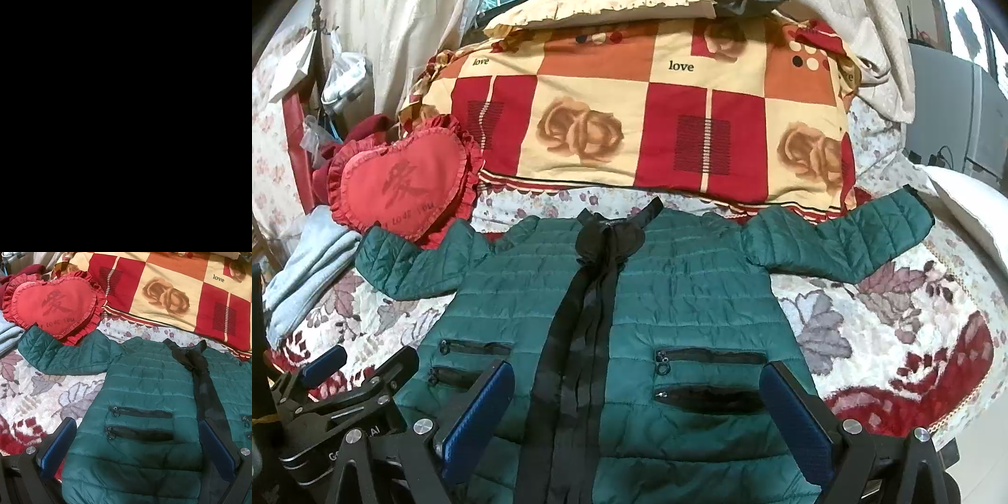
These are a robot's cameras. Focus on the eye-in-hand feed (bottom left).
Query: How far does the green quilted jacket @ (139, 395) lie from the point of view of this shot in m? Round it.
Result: Somewhere near 0.29 metres.
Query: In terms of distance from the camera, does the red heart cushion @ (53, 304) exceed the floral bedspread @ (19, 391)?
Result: Yep
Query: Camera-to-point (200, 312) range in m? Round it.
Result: The camera is 0.51 metres from point (200, 312).
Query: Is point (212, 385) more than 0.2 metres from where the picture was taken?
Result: Yep
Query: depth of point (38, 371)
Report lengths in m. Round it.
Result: It's roughly 0.44 metres from the lens.
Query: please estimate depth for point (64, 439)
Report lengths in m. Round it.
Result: About 0.09 metres.
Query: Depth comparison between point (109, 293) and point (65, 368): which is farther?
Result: point (109, 293)
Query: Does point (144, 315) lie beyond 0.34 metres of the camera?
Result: Yep
